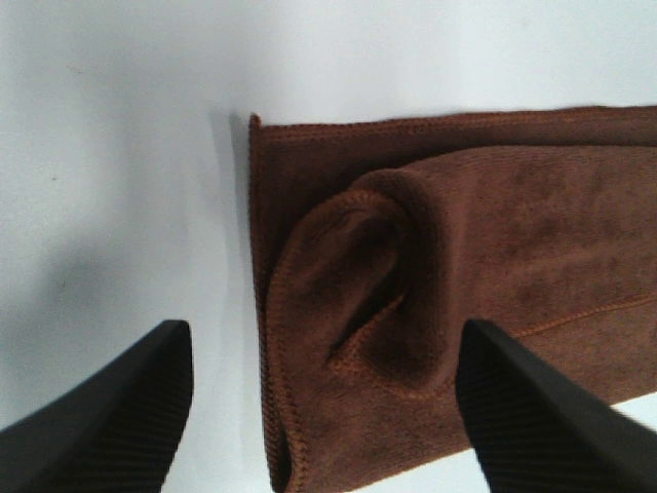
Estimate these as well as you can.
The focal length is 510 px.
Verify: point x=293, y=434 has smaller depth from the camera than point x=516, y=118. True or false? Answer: true
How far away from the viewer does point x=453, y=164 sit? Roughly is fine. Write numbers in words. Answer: seven inches
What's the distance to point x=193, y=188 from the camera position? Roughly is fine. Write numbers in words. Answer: six inches
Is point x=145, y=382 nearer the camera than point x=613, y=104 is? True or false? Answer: true
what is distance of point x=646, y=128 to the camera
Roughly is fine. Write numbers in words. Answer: nine inches
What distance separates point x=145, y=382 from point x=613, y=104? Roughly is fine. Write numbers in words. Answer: eight inches
